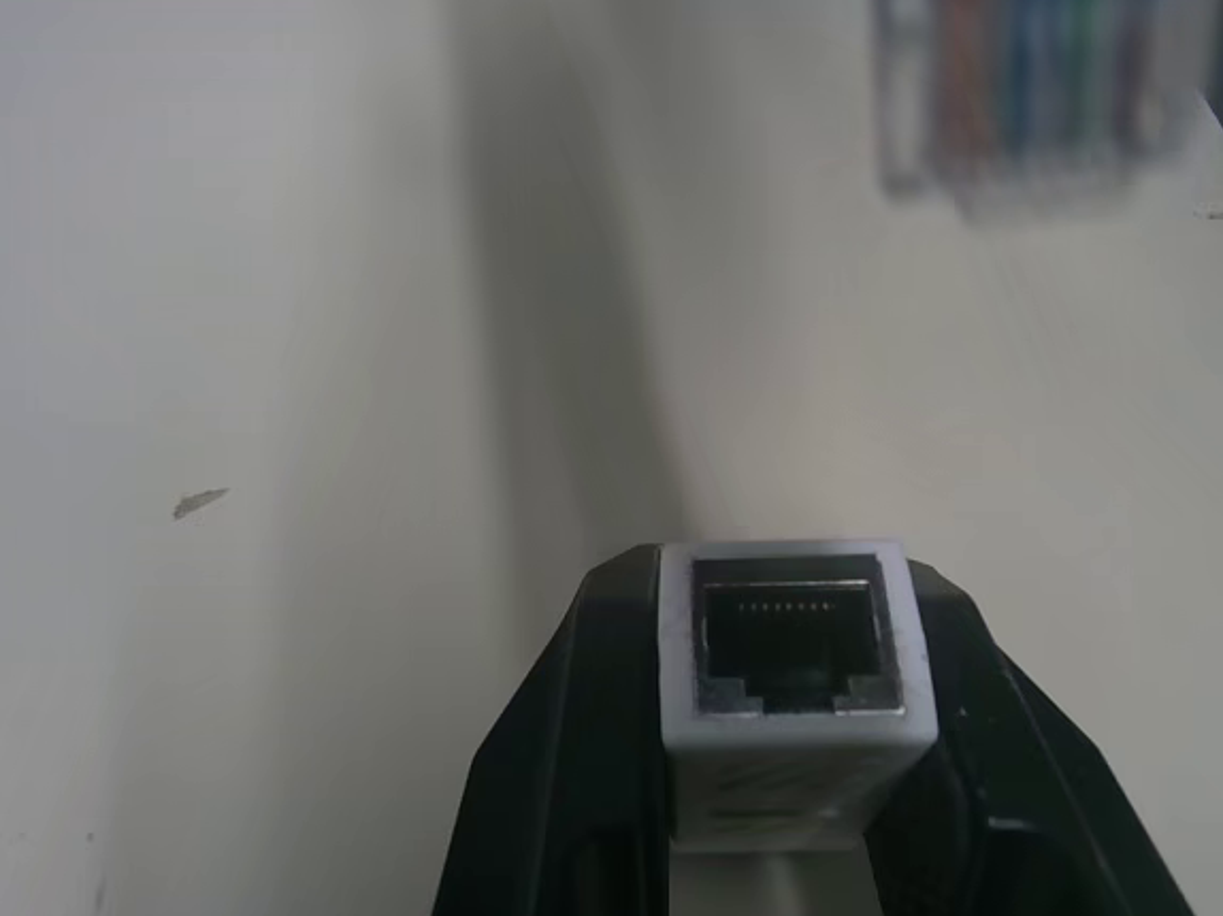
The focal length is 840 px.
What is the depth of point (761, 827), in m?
0.079
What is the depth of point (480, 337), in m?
0.124
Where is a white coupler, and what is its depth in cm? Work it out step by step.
Position in the image: (797, 663)
Edges: (661, 699), (932, 693)
Apparent span = sqrt((932 - 661)^2 + (699 - 693)^2) = 271 px
True span ≈ 2.1 cm
Distance from the camera = focal length * true span / apparent span = 840 * 2.1 / 271 = 6.5 cm
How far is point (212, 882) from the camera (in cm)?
8.9
